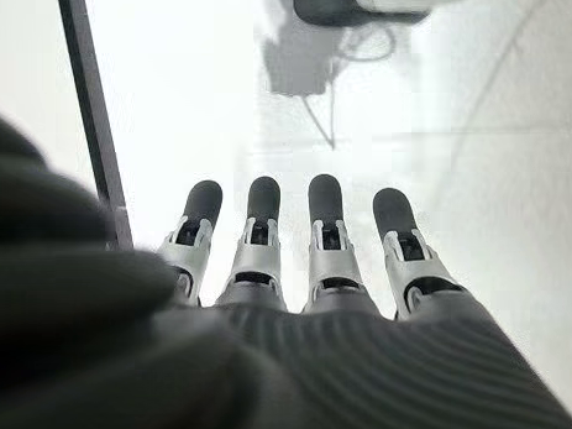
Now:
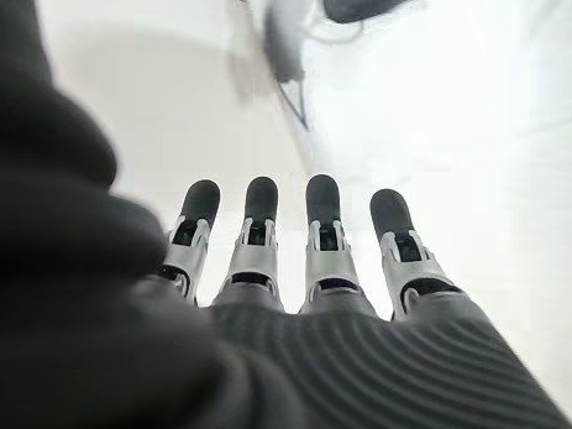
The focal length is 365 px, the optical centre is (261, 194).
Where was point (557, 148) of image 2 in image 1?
[322, 167]
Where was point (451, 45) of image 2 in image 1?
[253, 53]
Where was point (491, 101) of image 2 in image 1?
[277, 112]
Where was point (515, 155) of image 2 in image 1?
[291, 164]
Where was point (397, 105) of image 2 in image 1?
[205, 95]
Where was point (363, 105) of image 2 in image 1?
[178, 87]
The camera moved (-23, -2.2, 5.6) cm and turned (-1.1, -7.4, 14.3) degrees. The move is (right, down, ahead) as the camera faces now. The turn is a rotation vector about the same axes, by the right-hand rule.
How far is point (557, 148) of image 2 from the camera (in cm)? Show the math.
Same point in image 1: (322, 167)
Lens distortion: small
With the camera's turn undone = (322, 167) rotated by (1.1, 7.4, -14.3) degrees = (362, 138)
Disparity in x = 362 - 557 = -195 px
Pixels from centre = 362 - 261 = 101 px
Depth = (focal length * move right - pixels from centre * move ahead) / disparity = (365 * (-23) - 101 * 5.6) / (-195) = (-8395 - 565.6) / (-195) = -8960.6 / (-195) = 46.0 cm
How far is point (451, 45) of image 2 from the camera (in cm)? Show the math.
Same point in image 1: (253, 53)
Lens distortion: small
With the camera's turn undone = (253, 53) rotated by (1.1, 7.4, -14.3) degrees = (264, 46)
Disparity in x = 264 - 451 = -187 px
Pixels from centre = 264 - 261 = 3 px
Depth = (focal length * move right - pixels from centre * move ahead) / disparity = (365 * (-23) - 3 * 5.6) / (-187) = (-8395 - 16.8) / (-187) = -8411.8 / (-187) = 45.0 cm
